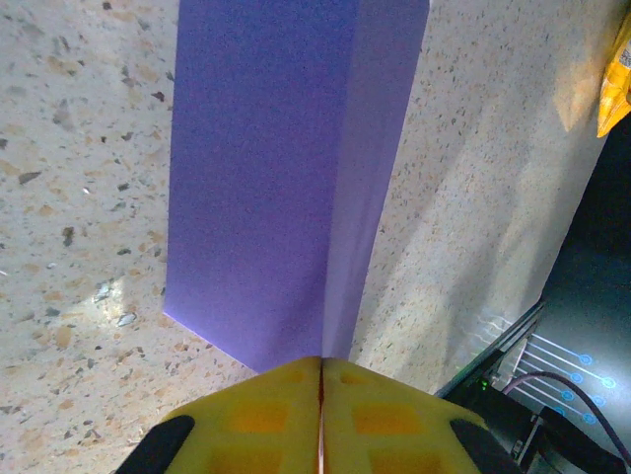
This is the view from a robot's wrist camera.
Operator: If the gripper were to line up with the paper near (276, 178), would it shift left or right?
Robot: For the paper near (276, 178), it's left.
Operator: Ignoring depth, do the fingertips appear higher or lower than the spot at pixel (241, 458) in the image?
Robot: The fingertips are higher in the image.
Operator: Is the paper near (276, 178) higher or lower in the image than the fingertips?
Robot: The paper near (276, 178) is higher in the image.
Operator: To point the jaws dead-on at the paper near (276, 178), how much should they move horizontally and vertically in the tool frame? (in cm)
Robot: The gripper should go 1.1 centimeters to the left and 4.4 centimeters up.
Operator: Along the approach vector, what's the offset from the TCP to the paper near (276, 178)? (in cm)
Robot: That'd be 1.9 centimeters.
